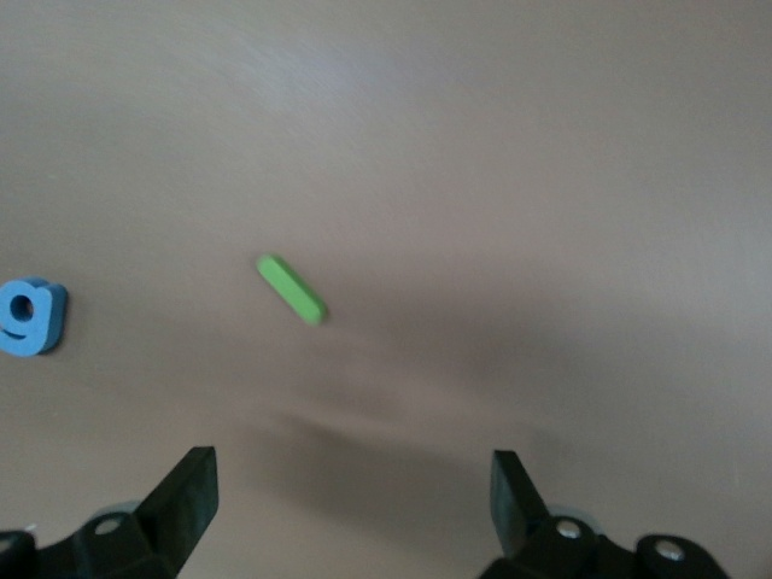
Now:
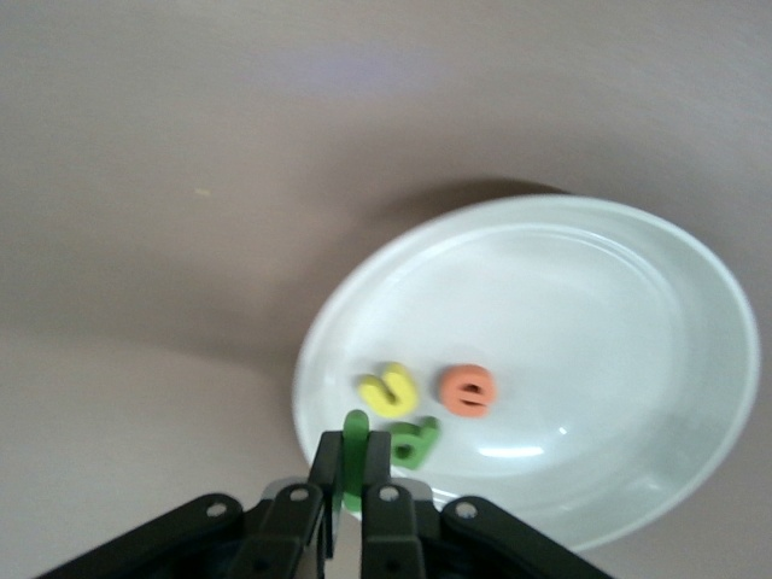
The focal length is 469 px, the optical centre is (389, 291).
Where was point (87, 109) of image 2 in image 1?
[664, 399]
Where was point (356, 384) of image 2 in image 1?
out of view
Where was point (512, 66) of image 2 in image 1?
out of view
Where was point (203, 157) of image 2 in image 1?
[753, 452]
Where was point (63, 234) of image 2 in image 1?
[582, 498]
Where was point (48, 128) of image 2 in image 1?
[621, 409]
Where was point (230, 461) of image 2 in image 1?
out of view
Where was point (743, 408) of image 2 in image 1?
out of view
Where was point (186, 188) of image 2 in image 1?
[723, 476]
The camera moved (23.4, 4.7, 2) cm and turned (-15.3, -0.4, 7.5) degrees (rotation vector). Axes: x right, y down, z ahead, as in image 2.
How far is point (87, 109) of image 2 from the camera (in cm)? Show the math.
Match in image 1: (664, 399)
Lens distortion: small
Corrected for the turn = (664, 399) rotated by (15.3, 0.4, -7.5) degrees = (668, 236)
Disparity in x = 668 − 87 = 581 px
Pixels from centre = 668 − 389 = 279 px
Depth = (focal length × move right − pixels from centre × move ahead) / disparity = (469 × 23.4 − 279 × 2) / 581 = (10974.6 − 558) / 581 = 10416.6 / 581 = 17.9 cm
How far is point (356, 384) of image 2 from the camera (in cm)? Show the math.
Match in image 1: out of view, so can't triangulate
Depth ≈ 22.1 cm
